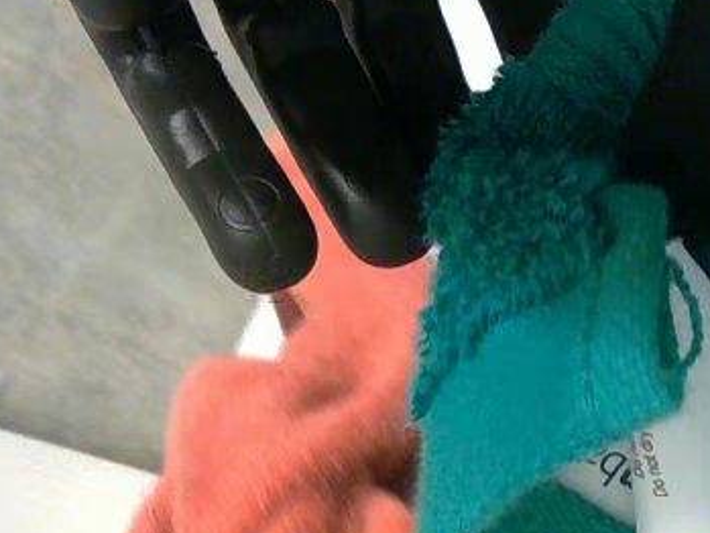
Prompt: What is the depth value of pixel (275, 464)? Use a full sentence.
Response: Pixel (275, 464) has a depth from the camera of 22.9 cm.

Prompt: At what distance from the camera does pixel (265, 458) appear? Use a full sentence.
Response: Pixel (265, 458) appears at a camera distance of 23.1 cm.

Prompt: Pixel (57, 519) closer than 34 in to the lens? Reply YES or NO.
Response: YES

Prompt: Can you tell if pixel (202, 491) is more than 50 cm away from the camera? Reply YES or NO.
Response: NO

